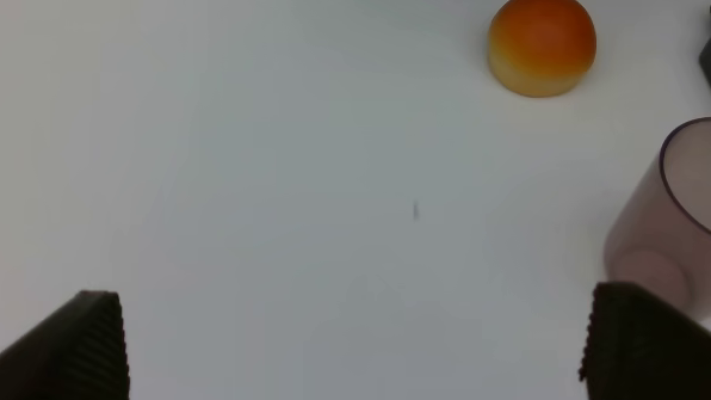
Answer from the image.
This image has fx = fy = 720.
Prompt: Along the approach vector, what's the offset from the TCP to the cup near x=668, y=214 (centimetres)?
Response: The gripper's remaining advance to be level with the cup near x=668, y=214 is 16.9 cm.

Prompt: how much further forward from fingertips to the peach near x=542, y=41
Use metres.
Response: Along the gripper's pointing direction, the peach near x=542, y=41 lies ahead of the fingertips by 0.324 m.

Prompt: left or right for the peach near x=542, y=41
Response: To bring the tool in line with the peach near x=542, y=41, nudge it right.

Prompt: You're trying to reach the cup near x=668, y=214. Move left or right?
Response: In the photo, the cup near x=668, y=214 is found to the right of the gripper.

